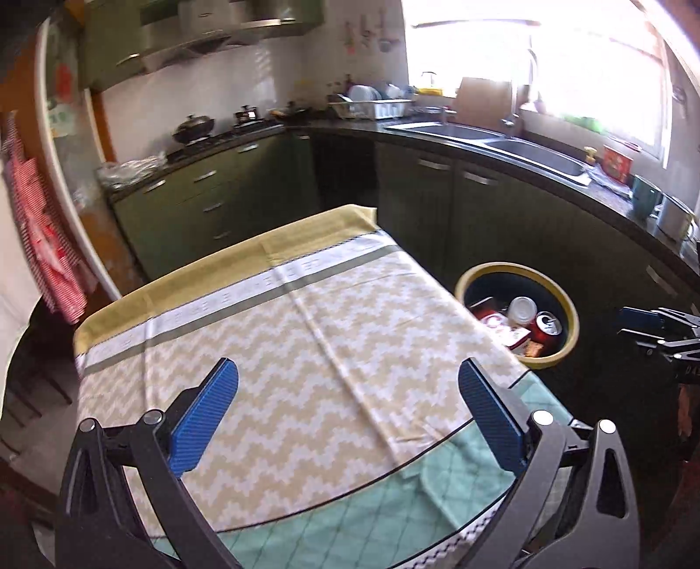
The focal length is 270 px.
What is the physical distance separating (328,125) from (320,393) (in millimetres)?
1376

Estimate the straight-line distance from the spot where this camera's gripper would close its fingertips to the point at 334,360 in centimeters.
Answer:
16.2

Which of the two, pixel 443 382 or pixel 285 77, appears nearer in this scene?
pixel 443 382

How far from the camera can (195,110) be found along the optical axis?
1.46 meters

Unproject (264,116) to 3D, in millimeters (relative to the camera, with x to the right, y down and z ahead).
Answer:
(-652, -1346, 1747)

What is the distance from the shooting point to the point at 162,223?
1.38 m

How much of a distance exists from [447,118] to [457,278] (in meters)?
0.81

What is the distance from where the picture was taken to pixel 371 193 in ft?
3.83

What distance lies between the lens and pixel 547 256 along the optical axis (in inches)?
22.86

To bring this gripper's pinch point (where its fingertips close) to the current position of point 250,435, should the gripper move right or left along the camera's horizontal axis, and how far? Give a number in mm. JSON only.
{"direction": "left", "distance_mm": 95}

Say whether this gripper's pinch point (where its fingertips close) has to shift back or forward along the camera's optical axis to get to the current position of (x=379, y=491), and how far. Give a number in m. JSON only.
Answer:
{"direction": "forward", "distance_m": 0.047}

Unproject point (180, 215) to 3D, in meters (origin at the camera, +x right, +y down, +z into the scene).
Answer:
(-1.059, -0.456, 1.434)

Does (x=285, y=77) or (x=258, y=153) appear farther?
(x=285, y=77)

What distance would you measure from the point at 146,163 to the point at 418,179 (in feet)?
5.23

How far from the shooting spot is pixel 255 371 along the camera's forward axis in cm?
28.2

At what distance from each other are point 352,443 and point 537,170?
708mm

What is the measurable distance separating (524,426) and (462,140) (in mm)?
915

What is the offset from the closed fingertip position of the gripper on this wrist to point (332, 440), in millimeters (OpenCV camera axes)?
(-13, 106, 88)

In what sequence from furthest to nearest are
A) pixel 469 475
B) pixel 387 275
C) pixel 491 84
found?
pixel 491 84, pixel 387 275, pixel 469 475

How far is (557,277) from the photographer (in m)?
0.58

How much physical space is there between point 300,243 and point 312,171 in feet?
4.15

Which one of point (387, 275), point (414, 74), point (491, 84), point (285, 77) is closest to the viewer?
point (387, 275)

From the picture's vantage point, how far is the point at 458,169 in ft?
2.35

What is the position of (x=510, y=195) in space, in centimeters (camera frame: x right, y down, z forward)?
(44.3, -24.8, 60.6)

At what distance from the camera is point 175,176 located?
1284mm

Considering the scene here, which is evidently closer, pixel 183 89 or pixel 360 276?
pixel 360 276

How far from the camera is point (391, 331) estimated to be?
1.013 ft
